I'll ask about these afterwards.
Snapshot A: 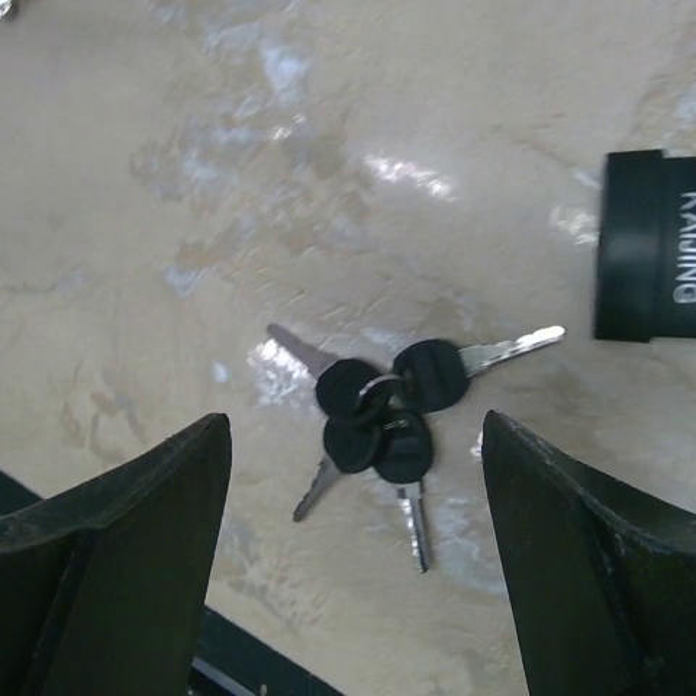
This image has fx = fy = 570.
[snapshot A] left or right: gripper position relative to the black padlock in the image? left
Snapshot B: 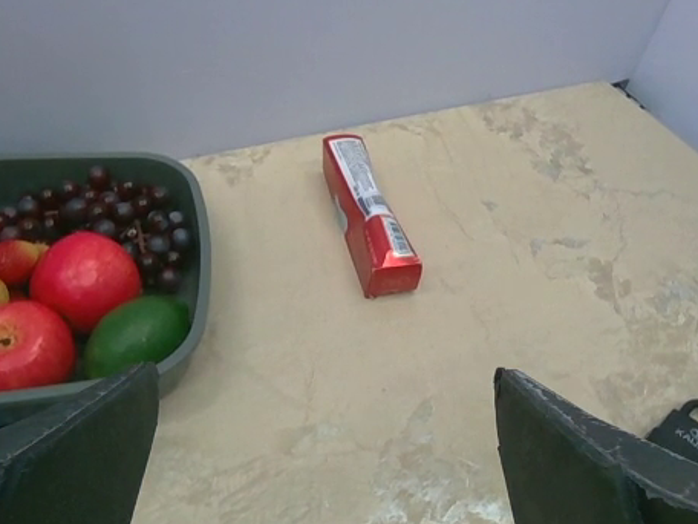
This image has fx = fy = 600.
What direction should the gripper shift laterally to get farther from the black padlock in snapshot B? left
